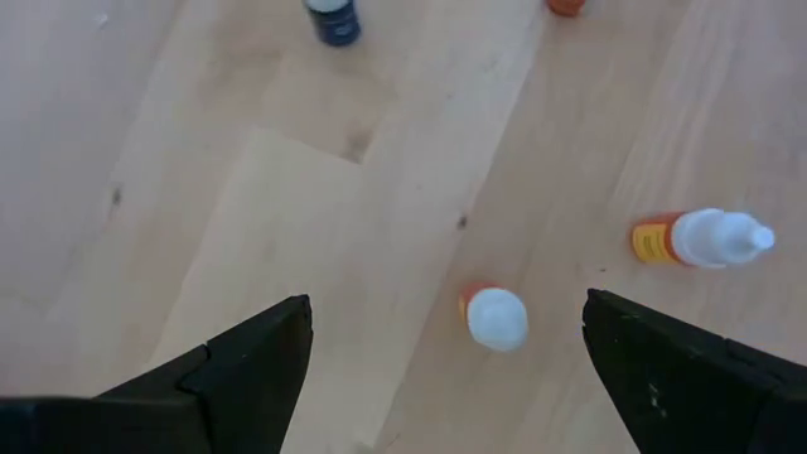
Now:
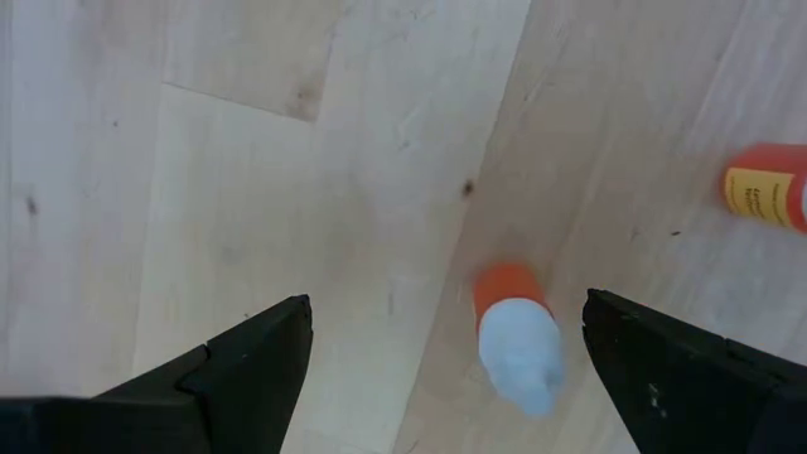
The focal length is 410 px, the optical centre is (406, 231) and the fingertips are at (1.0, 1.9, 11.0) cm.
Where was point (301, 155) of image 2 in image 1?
[345, 186]
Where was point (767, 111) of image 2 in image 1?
[658, 187]
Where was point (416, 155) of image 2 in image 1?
[428, 195]
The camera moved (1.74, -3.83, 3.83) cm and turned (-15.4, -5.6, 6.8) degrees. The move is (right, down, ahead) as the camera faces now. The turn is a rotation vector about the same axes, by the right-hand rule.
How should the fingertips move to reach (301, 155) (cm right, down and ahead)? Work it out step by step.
Match in image 1: (345, 186)
Lens distortion: small
Without the rotation = (345, 186) rotated by (15.4, 5.6, -6.8) degrees = (371, 75)
Parallax in y = 75 - 155 = -80 px
Pixels from centre = 75 - 231 = -156 px
Depth = (focal length * move down - pixels from centre * move ahead) / parallax = (410 * (-3.83) - (-156) * 3.83) / (-80) = (-1570.3 - (-597.48)) / (-80) = -972.82 / (-80) = 12.2 cm
Right of the camera = (x - centre x) * depth / focal length = (301 - 406) * 12.2 / 410 = -3.1 cm
Down from the camera = (y - centre y) * depth / focal length = (155 - 231) * 12.2 / 410 = -2.3 cm
From the fingertips = (right, down, depth) - fingertips = (-3.1, -2.3, 12.2) - (1.0, 1.9, 11.0) = (-4.1, -4.2, 1.2) cm
If I closed now, would that point be between the fingertips? no
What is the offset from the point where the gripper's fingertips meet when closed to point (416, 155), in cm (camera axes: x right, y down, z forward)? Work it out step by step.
Match in image 1: (428, 195)
Lens distortion: small
Without the rotation = (428, 195) rotated by (15.4, 5.6, -6.8) degrees = (460, 72)
Parallax in y = 72 - 155 = -83 px
Pixels from centre = 72 - 231 = -159 px
Depth = (focal length * move down - pixels from centre * move ahead) / parallax = (410 * (-3.83) - (-159) * 3.83) / (-83) = (-1570.3 - (-608.97)) / (-83) = -961.33 / (-83) = 11.6 cm
Right of the camera = (x - centre x) * depth / focal length = (416 - 406) * 11.6 / 410 = 0.3 cm
Down from the camera = (y - centre y) * depth / focal length = (155 - 231) * 11.6 / 410 = -2.2 cm
From the fingertips = (right, down, depth) - fingertips = (0.3, -2.2, 11.6) - (1.0, 1.9, 11.0) = (-0.7, -4.1, 0.6) cm
If I closed now, would that point be between the fingertips? no
